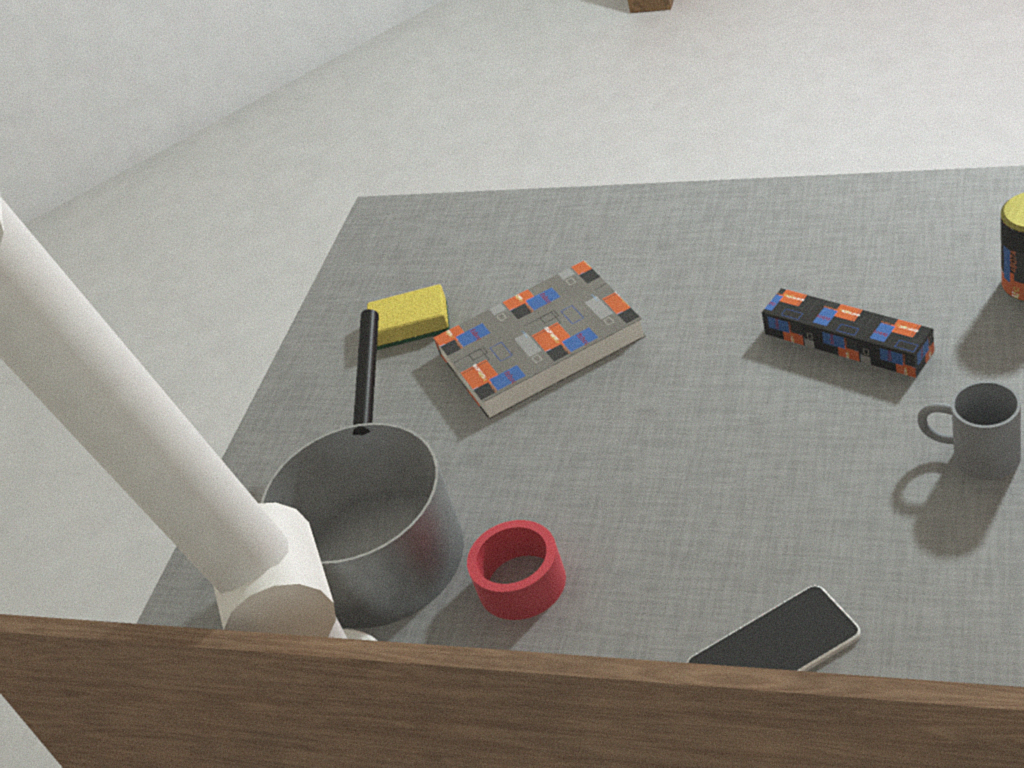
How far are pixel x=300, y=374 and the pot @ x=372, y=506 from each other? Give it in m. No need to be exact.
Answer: approx. 0.3 m
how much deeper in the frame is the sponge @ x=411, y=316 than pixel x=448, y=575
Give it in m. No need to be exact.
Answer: approx. 0.3 m
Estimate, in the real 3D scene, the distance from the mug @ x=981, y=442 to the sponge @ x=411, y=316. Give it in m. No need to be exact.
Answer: approx. 0.7 m
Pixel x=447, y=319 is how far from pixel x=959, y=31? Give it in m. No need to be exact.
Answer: approx. 2.2 m
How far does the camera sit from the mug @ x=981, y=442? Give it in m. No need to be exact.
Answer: approx. 1.4 m
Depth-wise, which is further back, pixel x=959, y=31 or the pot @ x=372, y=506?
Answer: pixel x=959, y=31
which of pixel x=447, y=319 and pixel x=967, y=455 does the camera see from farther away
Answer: pixel x=447, y=319
